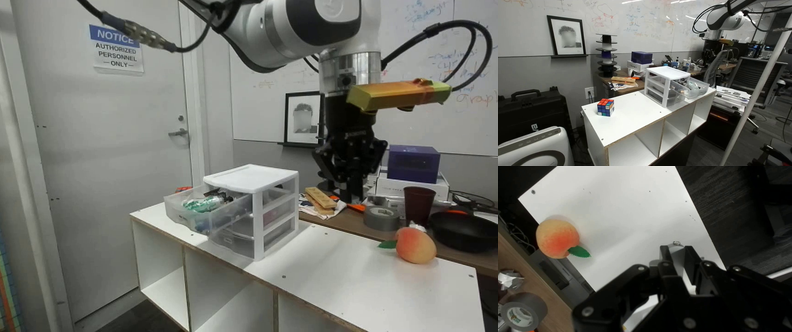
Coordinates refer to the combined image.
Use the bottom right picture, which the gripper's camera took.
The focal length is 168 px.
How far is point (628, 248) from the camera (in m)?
0.366
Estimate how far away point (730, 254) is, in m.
1.239
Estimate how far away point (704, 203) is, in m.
1.111
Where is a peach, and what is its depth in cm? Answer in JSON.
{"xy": [557, 238], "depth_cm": 29.9}
